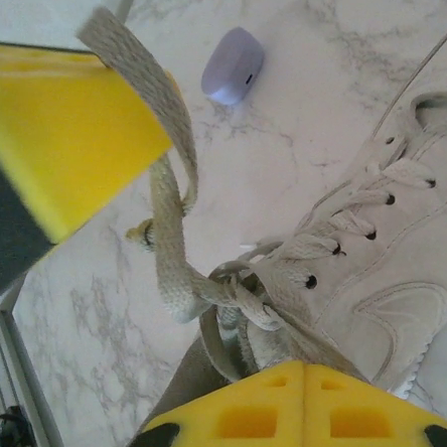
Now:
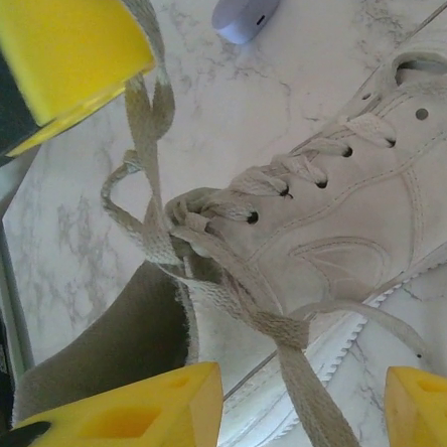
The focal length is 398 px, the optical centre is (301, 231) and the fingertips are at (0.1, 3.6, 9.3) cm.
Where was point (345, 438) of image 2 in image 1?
out of view
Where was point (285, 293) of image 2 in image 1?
[354, 351]
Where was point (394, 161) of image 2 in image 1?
[437, 200]
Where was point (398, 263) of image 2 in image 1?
out of view
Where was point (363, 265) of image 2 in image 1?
[425, 307]
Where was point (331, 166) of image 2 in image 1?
[377, 216]
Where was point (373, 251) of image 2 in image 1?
[432, 291]
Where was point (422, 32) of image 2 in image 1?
[428, 70]
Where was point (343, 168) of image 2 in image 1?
[389, 216]
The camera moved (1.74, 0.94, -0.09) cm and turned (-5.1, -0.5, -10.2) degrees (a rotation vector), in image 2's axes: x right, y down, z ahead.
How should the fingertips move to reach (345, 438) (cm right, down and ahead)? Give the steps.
In image 1: out of view, so can't triangulate
Estimated depth ≈ 9.7 cm
Right of the camera = (x − centre x) × depth / focal length = (345 − 301) × 9.7 / 398 = 1.1 cm
Down from the camera = (y − centre y) × depth / focal length = (438 − 231) × 9.7 / 398 = 5.0 cm
From the fingertips = (right, down, depth) − fingertips = (1.1, 5.0, 9.7) − (0.1, 3.6, 9.3) = (1.0, 1.4, 0.4) cm
Between the fingers? maybe
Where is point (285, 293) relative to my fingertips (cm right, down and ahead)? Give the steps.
In image 1: (354, 351)
Lens distortion: small
Without the rotation = (354, 351) rotated by (5.1, 0.5, 10.2) degrees = (338, 321)
Parallax in x = 338 − 285 = 53 px
Pixels from centre = 338 − 301 = 37 px
Depth = (focal length × move right − pixels from centre × move ahead) / parallax = (398 × 1.74 − 37 × (-0.09)) / 53 = (692.52 − (-3.33)) / 53 = 695.85 / 53 = 13.1 cm
Right of the camera = (x − centre x) × depth / focal length = (285 − 301) × 13.1 / 398 = -0.5 cm
Down from the camera = (y − centre y) × depth / focal length = (293 − 231) × 13.1 / 398 = 2.0 cm
From the fingertips = (right, down, depth) − fingertips = (-0.5, 2.0, 13.1) − (0.1, 3.6, 9.3) = (-0.6, -1.6, 3.8) cm
Between the fingers? no
